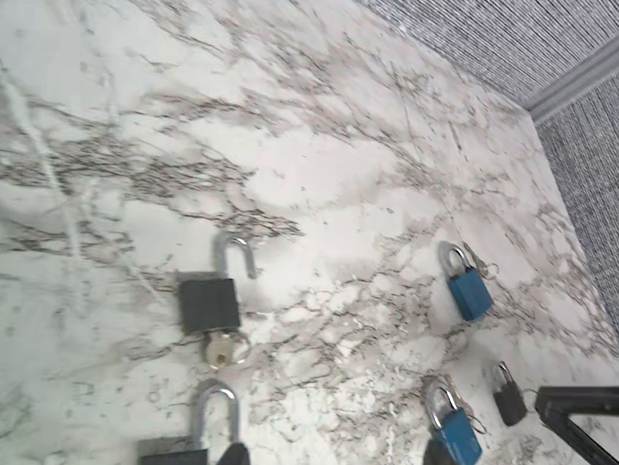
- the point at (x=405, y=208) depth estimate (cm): 41
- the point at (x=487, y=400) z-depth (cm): 37
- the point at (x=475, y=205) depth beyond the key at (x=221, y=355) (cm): 25
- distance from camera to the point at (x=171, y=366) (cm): 23
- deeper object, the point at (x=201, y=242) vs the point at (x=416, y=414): point at (x=416, y=414)
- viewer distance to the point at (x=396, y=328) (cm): 34
